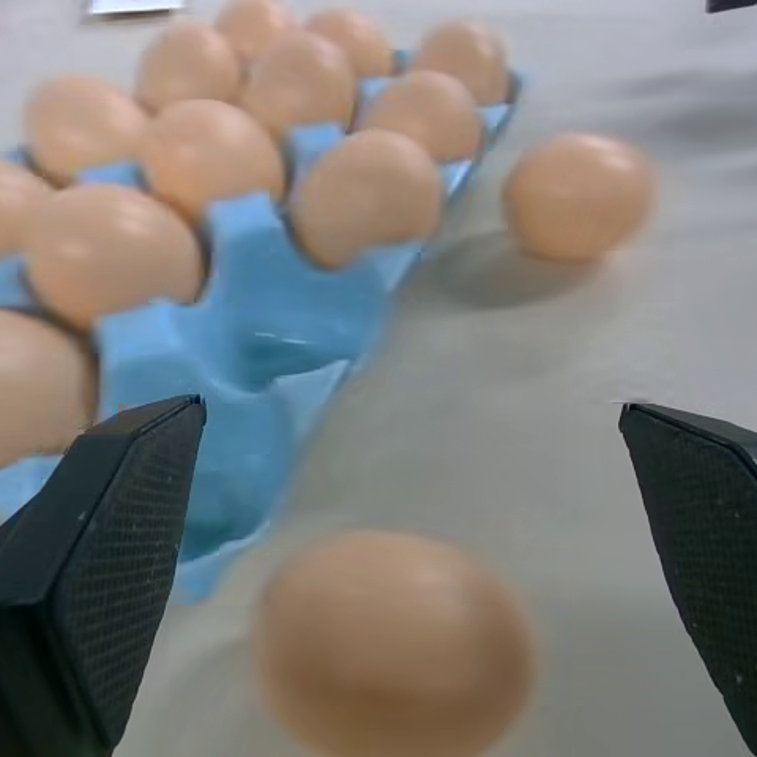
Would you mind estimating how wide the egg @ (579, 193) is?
4.5 cm

